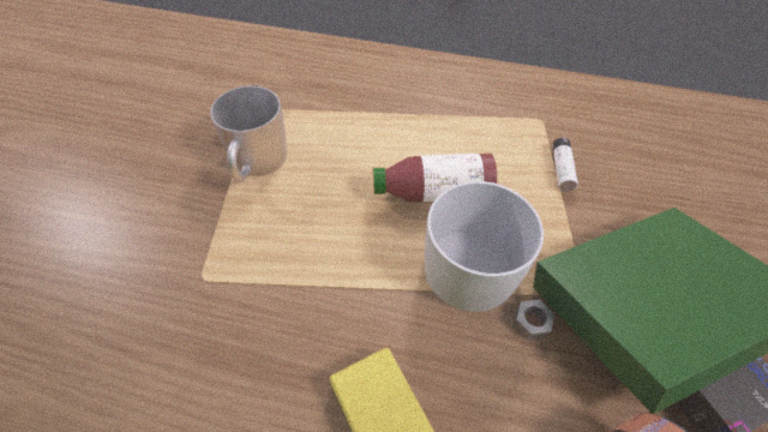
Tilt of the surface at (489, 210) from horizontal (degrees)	87°
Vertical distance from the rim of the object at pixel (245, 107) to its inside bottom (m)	0.074m
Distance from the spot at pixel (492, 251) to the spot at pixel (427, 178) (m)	0.104m
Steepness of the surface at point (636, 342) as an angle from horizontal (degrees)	16°
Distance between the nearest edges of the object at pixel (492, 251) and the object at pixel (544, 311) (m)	0.011m
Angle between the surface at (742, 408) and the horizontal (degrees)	0°
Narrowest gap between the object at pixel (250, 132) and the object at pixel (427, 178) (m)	0.111m
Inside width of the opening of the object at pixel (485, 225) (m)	0.098m
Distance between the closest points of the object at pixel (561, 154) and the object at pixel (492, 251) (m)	0.107m
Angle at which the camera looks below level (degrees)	54°
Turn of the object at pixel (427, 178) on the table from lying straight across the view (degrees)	4°
